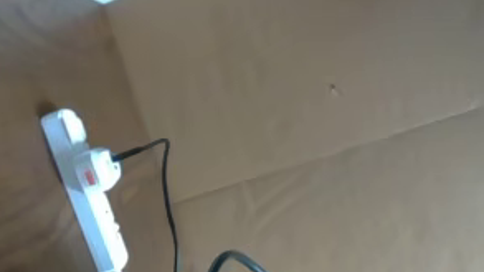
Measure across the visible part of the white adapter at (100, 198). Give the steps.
Real size ≈ 20.5 cm
Endpoints: (65, 109), (126, 262)
Size in the image = √((126 − 65)² + (262 − 109)²) = 165 px
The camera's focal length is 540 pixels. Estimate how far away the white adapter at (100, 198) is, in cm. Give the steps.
Depth = focal length × real size / size in the image = 540 × 20.5 / 165 = 67.1 cm
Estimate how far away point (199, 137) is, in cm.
102.8
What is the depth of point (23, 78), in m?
0.624
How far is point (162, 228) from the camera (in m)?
0.975
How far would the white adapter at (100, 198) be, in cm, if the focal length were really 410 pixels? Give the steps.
Depth = focal length × real size / size in the image = 410 × 20.5 / 165 = 50.9 cm
